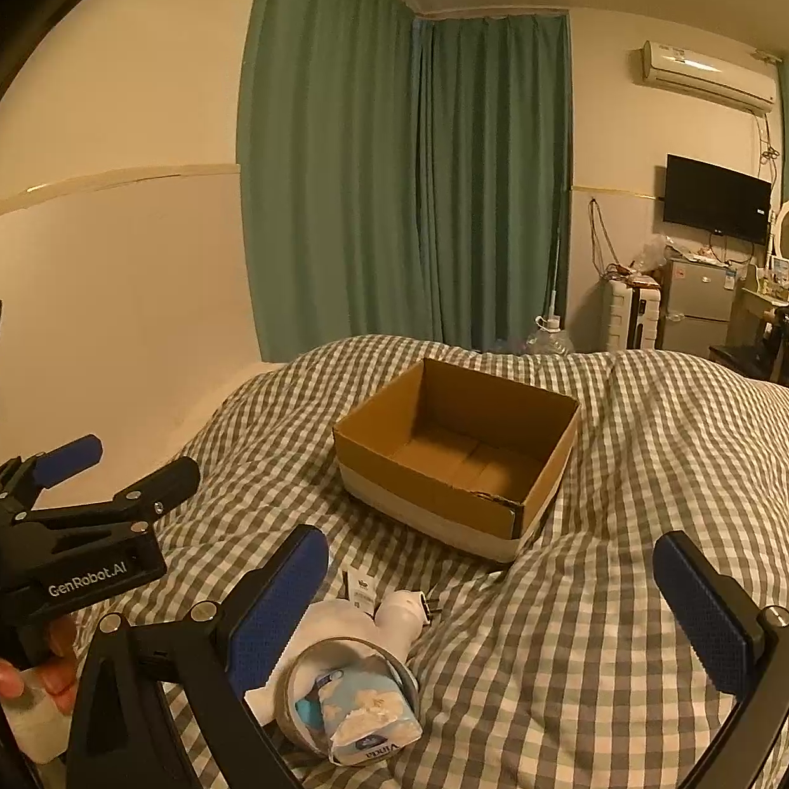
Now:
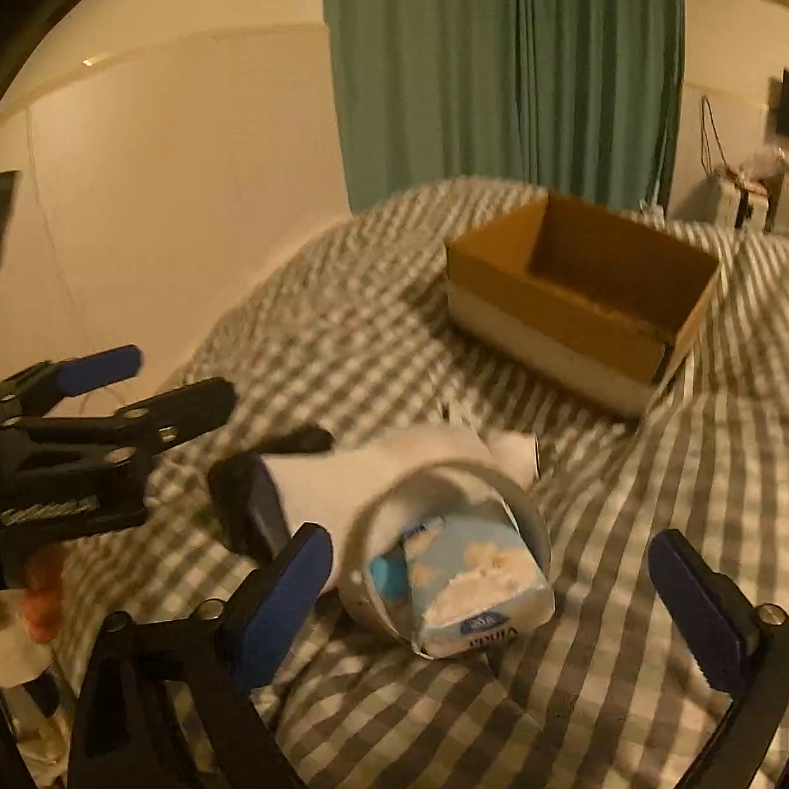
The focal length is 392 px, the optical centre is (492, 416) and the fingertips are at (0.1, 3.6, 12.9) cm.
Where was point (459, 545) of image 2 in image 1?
[351, 692]
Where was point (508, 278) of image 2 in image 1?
[384, 460]
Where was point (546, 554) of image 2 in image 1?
[417, 693]
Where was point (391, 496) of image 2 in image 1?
[302, 661]
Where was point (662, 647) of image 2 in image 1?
[496, 754]
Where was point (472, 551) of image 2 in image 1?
[359, 695]
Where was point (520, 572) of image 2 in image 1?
[392, 708]
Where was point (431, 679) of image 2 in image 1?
[347, 780]
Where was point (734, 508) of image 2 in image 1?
[564, 647]
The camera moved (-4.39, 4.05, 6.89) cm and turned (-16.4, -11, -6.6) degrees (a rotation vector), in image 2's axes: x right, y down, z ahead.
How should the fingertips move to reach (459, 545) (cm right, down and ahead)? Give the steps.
In image 1: (351, 692)
Lens distortion: too large to triangulate
Depth by eye ≈ 16.1 cm
Right of the camera ≈ -1.4 cm
Down from the camera ≈ 5.5 cm
From the fingertips = (right, down, depth) − fingertips = (-1.4, 5.5, 16.1) − (0.1, 3.6, 12.9) = (-1.5, 1.9, 3.2) cm
Between the fingers? no
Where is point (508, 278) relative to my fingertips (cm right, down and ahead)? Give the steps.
In image 1: (384, 460)
Lens distortion: too large to triangulate
Depth by eye ≈ 30.2 cm
Right of the camera ≈ 1.3 cm
Down from the camera ≈ -11.1 cm
From the fingertips = (right, down, depth) − fingertips = (1.3, -11.1, 30.2) − (0.1, 3.6, 12.9) = (1.2, -14.7, 17.3) cm
Between the fingers? no
